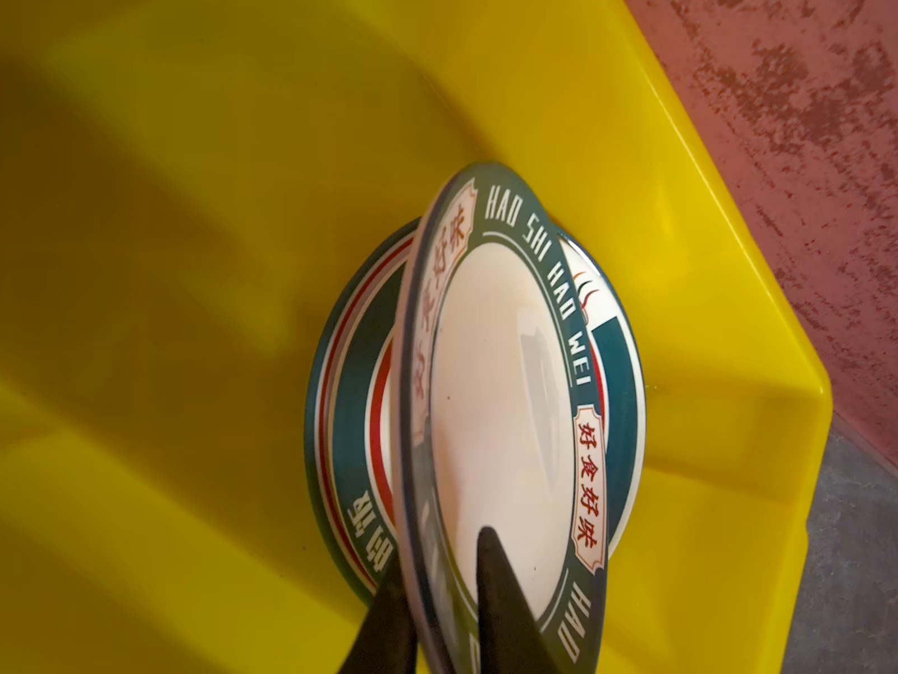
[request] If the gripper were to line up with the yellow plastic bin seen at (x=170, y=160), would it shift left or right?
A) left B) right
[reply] A
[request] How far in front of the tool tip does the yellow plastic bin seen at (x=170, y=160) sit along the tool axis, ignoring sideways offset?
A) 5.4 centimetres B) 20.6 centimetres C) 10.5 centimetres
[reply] C
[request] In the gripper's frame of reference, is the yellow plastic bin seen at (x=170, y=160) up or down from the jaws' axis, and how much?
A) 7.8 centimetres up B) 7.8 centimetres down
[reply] A
